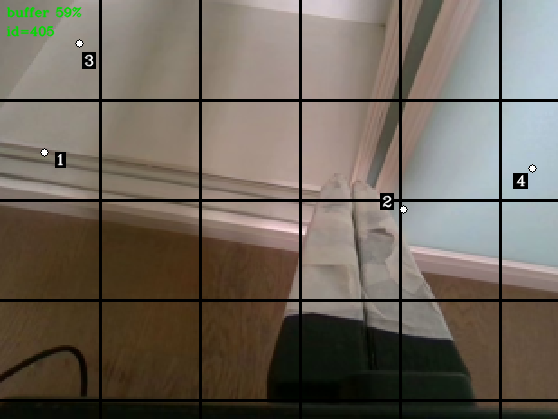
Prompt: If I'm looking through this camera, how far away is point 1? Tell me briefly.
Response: Approximately 695 mm.

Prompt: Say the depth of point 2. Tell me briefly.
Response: That's 493 mm.

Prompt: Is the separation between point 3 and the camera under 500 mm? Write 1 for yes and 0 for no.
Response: 0

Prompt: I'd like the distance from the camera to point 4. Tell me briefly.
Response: I'd estimate 377 mm.

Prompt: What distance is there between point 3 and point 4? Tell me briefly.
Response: approx 854 mm

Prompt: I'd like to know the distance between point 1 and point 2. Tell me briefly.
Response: Just about 622 mm.

